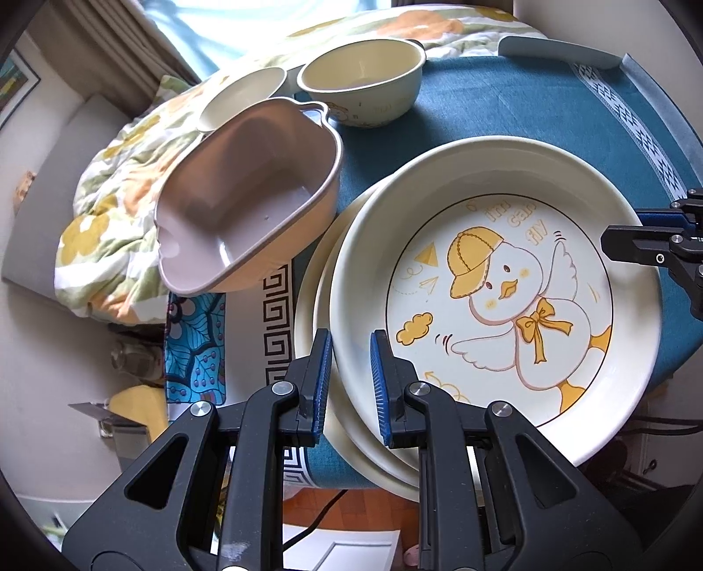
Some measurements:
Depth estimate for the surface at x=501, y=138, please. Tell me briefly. The scene depth at the surface at x=501, y=138 is 120 mm.
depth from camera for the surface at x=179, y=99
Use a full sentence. Along the camera's viewing axis, the surface at x=179, y=99 is 844 mm out.
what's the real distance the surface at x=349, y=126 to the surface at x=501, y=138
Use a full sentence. The distance of the surface at x=349, y=126 from the surface at x=501, y=138 is about 162 mm.
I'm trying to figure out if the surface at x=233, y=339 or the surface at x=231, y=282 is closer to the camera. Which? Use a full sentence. Comparing the surface at x=233, y=339 with the surface at x=231, y=282, the nearer to the camera is the surface at x=231, y=282.
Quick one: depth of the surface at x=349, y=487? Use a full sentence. The surface at x=349, y=487 has a depth from the camera of 135 mm.
